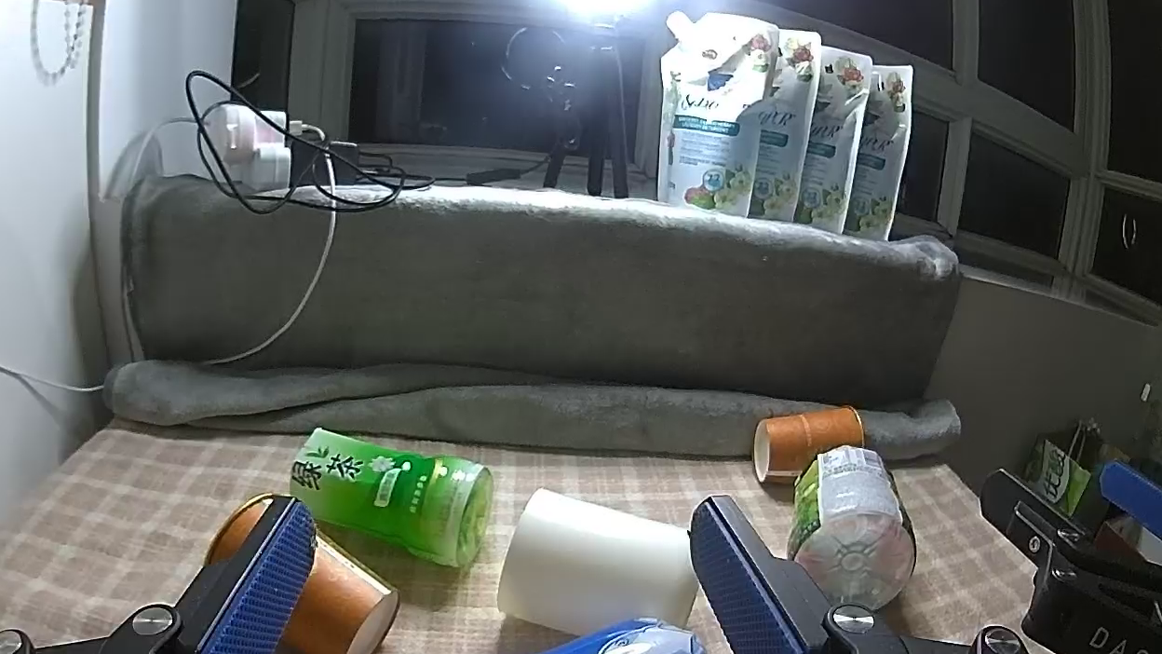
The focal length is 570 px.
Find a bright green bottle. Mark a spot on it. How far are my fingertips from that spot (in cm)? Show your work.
Where the fingertips would meet: pixel (502, 499), depth ≈ 13.1 cm
Bright green bottle: pixel (428, 505), depth ≈ 30.6 cm
Ahead = object depth - fingertip depth = 30.6 - 13.1 = 17.5 cm
Right of the fingertips ≈ -4.1 cm
Down from the fingertips ≈ 5.1 cm
Distance = √(ahead² + right² + down²) = √(17.5² + (-4.1)² + 5.1²) = 18.7 cm
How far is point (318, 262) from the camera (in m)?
0.45
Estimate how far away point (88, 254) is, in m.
0.45
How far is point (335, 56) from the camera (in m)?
1.06
